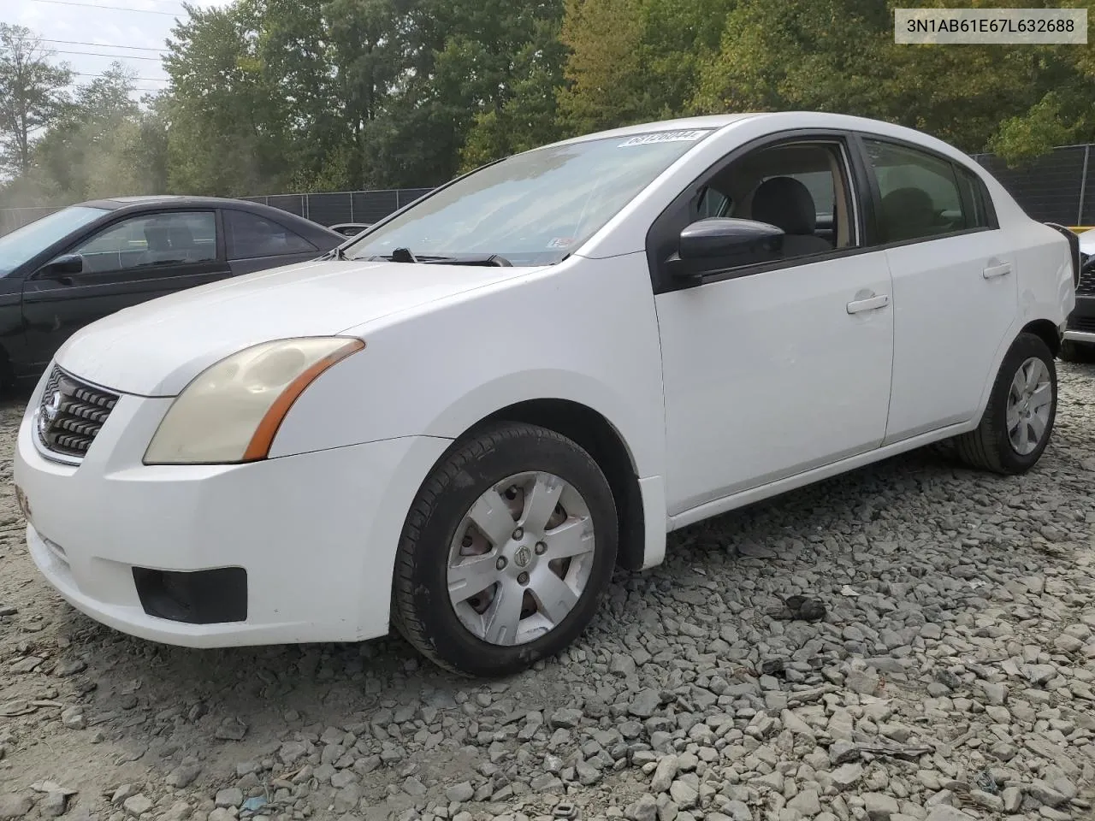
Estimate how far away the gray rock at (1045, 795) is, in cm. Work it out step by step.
Edges: (1028, 785), (1063, 804)
True size ≈ 8.9 cm
Size in the image = √((1063 − 1028)² + (804 − 785)²) = 40 px
Focal length ≈ 930 px
Depth = focal length × true size / size in the image = 930 × 8.9 / 40 = 206.9 cm
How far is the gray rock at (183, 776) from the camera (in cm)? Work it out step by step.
Edges: (168, 783), (198, 765)
True size ≈ 8.7 cm
Size in the image = √((198 − 168)² + (783 − 765)²) = 35 px
Depth = focal length × true size / size in the image = 930 × 8.7 / 35 = 231.2 cm
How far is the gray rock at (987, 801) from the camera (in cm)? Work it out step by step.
Edges: (965, 795), (1004, 809)
True size ≈ 9.3 cm
Size in the image = √((1004 − 965)² + (809 − 795)²) = 41 px
Depth = focal length × true size / size in the image = 930 × 9.3 / 41 = 211.0 cm
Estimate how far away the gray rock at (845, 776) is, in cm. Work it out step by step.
Edges: (829, 774), (863, 774)
True size ≈ 7.8 cm
Size in the image = 863 − 829 = 34 px
Depth = focal length × true size / size in the image = 930 × 7.8 / 34 = 213.4 cm
